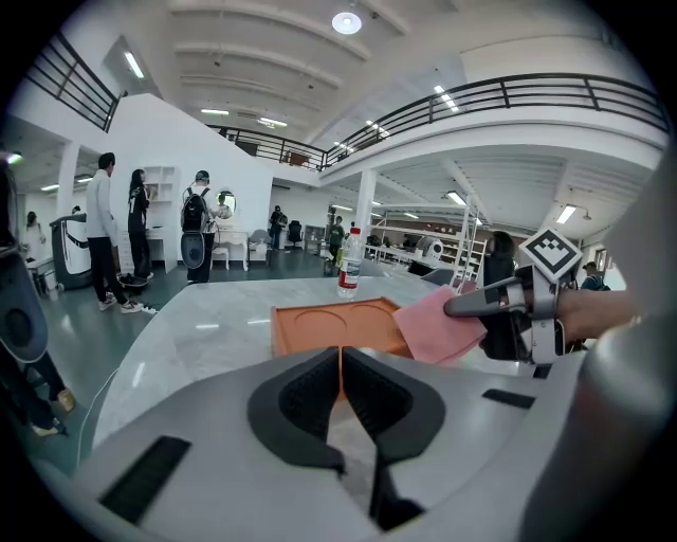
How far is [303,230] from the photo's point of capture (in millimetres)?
5243

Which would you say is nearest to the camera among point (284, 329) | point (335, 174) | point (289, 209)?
point (284, 329)

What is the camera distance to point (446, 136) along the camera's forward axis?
1.588m

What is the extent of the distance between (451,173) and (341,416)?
363.8 centimetres

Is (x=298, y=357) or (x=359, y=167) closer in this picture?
(x=298, y=357)

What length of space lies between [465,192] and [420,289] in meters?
3.851

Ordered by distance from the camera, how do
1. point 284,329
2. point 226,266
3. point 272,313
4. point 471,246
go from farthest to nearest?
1. point 226,266
2. point 471,246
3. point 272,313
4. point 284,329

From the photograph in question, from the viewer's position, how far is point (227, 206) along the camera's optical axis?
101.89 inches

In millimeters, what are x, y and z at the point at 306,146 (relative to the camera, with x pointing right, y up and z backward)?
(-969, 3706, -4056)

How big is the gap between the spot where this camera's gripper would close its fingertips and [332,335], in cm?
12.1

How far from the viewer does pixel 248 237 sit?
2779 mm

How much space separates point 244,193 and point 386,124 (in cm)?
317.7

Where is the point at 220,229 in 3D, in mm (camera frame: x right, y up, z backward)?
(-2206, 764, -2552)

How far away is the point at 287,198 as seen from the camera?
4.727 metres

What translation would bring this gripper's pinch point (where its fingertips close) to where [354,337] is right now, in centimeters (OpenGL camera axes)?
(1.6, -4.5, -11.4)

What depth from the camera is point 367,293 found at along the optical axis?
58.6cm

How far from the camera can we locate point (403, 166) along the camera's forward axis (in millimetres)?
2840

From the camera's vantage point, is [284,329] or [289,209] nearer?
[284,329]

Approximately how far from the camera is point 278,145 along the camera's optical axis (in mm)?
3851

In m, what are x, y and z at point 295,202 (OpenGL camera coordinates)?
(-1.398, 2.195, -4.894)

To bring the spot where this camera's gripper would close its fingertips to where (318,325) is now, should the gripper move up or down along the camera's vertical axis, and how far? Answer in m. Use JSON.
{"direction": "down", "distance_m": 0.033}

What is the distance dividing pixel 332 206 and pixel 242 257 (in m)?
3.574

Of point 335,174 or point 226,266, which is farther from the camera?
point 335,174

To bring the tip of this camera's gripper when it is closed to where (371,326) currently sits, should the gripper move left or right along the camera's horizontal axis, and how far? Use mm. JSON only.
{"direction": "right", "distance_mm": 48}

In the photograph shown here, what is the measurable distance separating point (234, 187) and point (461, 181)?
4.531 m

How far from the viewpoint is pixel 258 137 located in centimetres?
352.3

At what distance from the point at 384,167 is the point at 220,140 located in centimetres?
326.0
